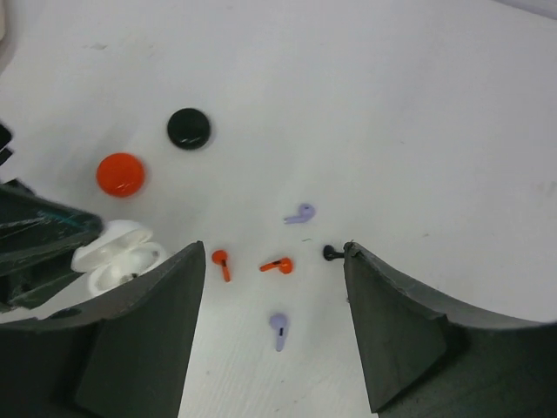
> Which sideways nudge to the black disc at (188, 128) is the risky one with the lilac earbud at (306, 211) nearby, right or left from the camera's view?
right
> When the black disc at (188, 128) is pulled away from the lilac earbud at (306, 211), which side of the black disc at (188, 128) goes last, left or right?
right
